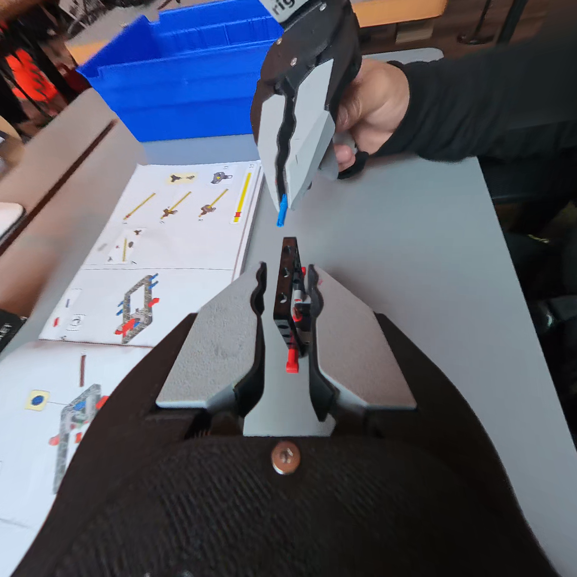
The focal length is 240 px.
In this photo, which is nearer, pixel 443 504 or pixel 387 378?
pixel 443 504

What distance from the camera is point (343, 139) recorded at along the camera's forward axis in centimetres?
23.4

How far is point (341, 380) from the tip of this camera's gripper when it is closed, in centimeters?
9.4

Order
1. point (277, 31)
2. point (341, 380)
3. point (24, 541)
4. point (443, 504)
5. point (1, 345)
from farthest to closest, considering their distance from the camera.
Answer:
point (277, 31), point (1, 345), point (24, 541), point (341, 380), point (443, 504)

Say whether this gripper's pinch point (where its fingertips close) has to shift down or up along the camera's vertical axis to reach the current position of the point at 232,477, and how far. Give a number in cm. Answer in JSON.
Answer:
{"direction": "down", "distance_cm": 5.2}

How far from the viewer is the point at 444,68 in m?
0.233

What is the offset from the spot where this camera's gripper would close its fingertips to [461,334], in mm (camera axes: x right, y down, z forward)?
(137, 52, 39)

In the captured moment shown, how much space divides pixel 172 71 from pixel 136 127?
0.125m

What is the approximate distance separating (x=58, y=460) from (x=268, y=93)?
325 mm

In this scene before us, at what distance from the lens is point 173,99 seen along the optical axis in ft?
1.108

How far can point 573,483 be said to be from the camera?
0.142 metres

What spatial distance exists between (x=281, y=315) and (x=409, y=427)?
0.257 feet

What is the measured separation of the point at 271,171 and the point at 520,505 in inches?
10.16

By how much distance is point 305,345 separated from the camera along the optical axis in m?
0.202

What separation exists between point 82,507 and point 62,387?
21.8cm

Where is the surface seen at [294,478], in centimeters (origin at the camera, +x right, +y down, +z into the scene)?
(0.1, 3.7, 4.7)

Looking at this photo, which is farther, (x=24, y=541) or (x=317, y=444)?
(x=24, y=541)

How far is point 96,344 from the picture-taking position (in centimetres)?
22.1

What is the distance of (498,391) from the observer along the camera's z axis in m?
0.170

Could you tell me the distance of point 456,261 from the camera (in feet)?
0.730

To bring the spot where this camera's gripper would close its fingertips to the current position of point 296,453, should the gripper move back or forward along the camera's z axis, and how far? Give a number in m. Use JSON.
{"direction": "back", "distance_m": 0.101}

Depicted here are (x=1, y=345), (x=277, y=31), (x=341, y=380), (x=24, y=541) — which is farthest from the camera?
(x=277, y=31)

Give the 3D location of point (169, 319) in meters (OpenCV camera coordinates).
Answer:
(-0.112, 0.029, 0.228)

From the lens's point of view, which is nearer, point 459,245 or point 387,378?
point 387,378

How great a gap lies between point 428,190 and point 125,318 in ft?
1.128

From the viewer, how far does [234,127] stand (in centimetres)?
36.6

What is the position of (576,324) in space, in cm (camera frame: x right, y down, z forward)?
(21.5, 2.7, 18.1)
